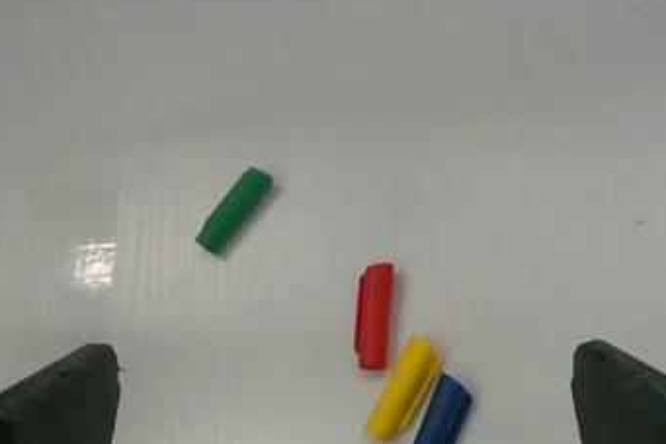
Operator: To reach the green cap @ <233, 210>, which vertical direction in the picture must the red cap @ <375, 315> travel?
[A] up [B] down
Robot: [A]
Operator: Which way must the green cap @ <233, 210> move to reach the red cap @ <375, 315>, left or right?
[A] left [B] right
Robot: [B]
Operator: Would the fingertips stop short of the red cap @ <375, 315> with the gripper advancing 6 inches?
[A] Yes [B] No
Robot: [B]
